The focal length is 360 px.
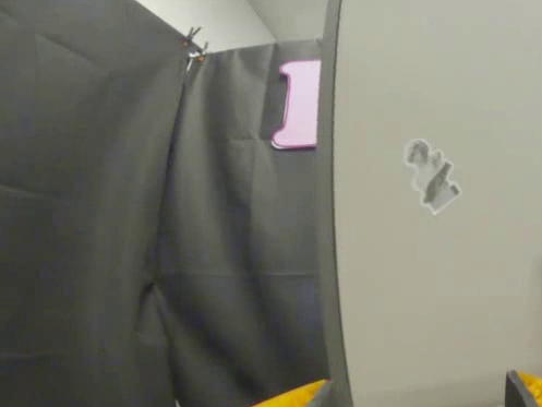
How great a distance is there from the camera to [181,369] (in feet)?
2.488

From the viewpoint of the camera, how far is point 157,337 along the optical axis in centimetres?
73.2

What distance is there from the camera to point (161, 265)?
0.785 metres

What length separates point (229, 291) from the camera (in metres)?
0.738
